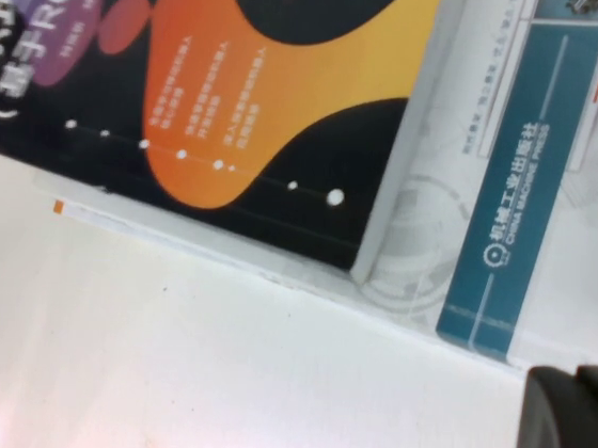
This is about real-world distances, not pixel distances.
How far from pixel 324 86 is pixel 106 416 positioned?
7.68 inches

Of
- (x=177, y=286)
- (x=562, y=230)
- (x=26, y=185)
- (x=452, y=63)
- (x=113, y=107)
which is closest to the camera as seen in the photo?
(x=562, y=230)

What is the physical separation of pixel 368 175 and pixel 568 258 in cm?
6.3

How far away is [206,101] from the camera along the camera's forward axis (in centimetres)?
23.2

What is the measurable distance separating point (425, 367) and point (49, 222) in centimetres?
23.6

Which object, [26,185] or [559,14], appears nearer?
[559,14]

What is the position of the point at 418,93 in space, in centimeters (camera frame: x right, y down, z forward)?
(3.6, -4.0, 19.7)

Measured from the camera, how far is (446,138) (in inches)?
7.53

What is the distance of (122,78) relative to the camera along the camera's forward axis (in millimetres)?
253

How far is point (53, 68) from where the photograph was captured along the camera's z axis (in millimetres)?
272

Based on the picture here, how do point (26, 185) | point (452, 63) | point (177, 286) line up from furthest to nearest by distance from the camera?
1. point (26, 185)
2. point (177, 286)
3. point (452, 63)

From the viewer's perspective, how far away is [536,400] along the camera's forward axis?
107 mm

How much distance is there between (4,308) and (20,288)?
0.02 metres

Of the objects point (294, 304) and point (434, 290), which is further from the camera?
point (294, 304)

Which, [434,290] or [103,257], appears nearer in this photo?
[434,290]

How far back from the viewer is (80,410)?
321 millimetres

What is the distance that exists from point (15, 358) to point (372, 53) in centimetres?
26.7

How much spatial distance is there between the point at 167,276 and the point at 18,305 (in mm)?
114

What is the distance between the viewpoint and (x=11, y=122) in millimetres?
277

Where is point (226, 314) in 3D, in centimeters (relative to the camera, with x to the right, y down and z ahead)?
(-3.1, 3.9, 28.0)

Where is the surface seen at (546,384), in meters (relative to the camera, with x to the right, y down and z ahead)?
(0.040, 0.026, 0.105)

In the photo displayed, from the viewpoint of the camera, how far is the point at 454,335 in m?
0.18

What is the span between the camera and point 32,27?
0.28m
